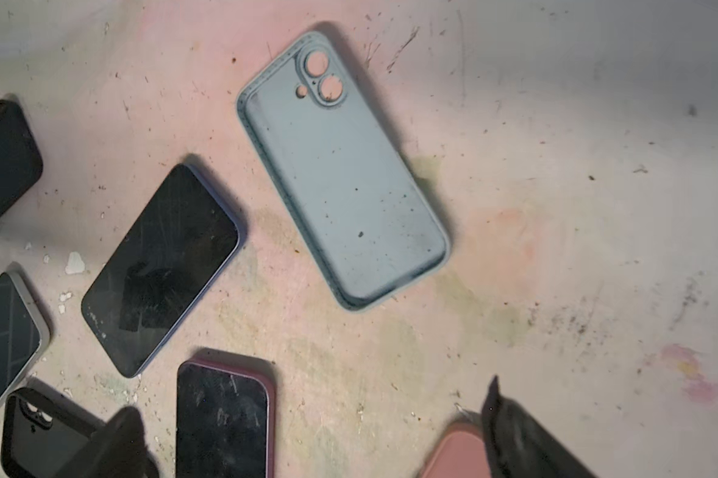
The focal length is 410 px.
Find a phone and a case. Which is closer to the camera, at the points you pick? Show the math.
Phone: at (181, 242), depth ≈ 28.1 cm
Case: at (364, 217), depth ≈ 24.6 cm
Depths: 24.6 < 28.1
Closer to the camera: case
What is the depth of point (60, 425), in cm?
32.8
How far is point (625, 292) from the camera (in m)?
0.20
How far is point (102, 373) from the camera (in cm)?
32.1
